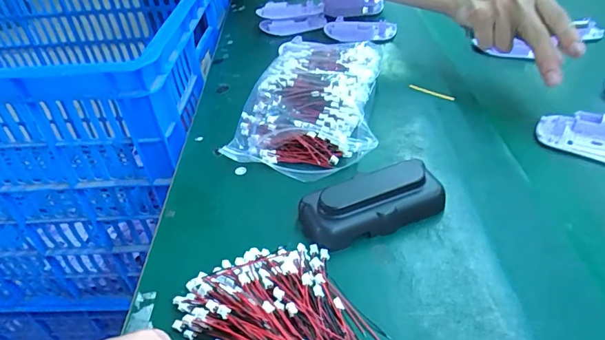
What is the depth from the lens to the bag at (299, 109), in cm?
43.8
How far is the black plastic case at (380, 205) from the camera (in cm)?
32.3
